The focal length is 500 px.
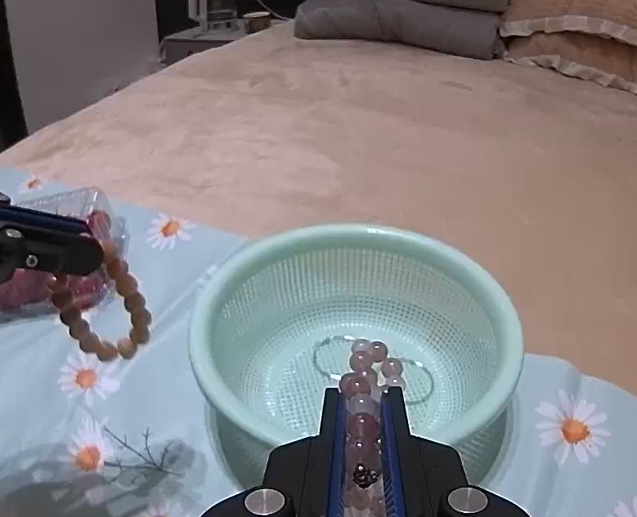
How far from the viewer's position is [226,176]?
24.87 inches

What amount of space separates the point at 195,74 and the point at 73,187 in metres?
0.541

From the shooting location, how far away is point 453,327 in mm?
371

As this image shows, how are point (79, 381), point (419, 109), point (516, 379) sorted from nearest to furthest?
point (516, 379), point (79, 381), point (419, 109)

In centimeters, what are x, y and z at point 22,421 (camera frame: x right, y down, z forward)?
(-23.0, 12.2, 32.6)

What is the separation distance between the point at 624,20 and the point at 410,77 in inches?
24.45

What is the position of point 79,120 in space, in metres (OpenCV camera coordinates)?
(-0.471, -0.273, 0.888)

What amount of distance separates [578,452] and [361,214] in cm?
33.8

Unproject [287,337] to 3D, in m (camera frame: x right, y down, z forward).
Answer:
(-0.025, 0.063, 0.399)

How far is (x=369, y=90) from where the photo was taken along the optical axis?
934mm

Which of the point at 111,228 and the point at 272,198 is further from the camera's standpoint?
the point at 272,198

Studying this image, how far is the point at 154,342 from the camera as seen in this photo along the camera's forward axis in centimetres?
39.6

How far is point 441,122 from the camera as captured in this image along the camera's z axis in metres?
0.797

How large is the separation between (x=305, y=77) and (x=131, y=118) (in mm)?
371

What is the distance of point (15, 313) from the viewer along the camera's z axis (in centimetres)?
43.3

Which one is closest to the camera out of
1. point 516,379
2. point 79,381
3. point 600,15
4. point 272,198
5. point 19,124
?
point 516,379

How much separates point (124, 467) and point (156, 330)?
0.425 feet

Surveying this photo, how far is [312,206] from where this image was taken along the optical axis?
56.3 cm

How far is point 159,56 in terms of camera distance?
232.0 cm

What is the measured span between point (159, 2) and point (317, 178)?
6.750 ft

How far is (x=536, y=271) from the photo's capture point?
0.466 metres

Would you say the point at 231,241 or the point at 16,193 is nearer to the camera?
the point at 231,241

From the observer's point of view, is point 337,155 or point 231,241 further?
point 337,155
